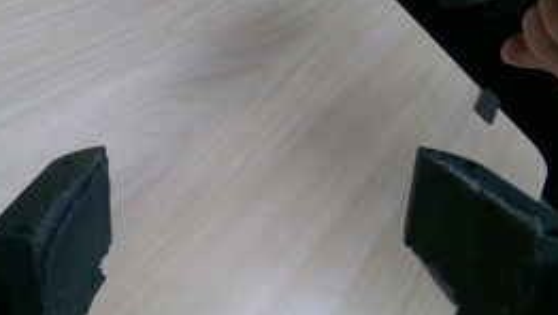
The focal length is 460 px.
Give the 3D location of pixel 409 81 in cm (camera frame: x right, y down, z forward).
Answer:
(11.0, -6.5, 41.1)

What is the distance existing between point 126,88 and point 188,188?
0.219ft

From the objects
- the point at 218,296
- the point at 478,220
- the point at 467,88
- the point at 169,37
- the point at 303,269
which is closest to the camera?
the point at 478,220

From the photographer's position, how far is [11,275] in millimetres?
62

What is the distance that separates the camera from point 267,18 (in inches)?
13.72

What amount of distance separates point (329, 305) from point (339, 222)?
53 mm

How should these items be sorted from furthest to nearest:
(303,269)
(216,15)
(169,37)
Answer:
1. (216,15)
2. (169,37)
3. (303,269)

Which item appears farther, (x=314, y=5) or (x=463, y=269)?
(x=314, y=5)

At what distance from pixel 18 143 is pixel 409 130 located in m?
0.28

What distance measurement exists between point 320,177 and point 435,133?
5.59 inches

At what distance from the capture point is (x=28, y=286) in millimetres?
63

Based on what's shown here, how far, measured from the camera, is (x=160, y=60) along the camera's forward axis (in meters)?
0.27

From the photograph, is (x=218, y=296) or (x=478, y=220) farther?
(x=218, y=296)

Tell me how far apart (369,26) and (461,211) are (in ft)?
1.21

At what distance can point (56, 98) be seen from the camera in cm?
22.4

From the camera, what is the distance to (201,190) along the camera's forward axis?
0.812 feet

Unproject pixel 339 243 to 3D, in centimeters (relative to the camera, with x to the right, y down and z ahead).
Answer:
(3.5, 5.1, 28.4)

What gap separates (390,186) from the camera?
0.33 m

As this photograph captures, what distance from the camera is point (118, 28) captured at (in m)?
0.27

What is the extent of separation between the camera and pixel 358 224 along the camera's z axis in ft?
0.98

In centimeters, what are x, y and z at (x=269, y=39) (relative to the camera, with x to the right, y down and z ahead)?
(-0.8, -8.6, 33.7)

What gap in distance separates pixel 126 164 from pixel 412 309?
19.0cm
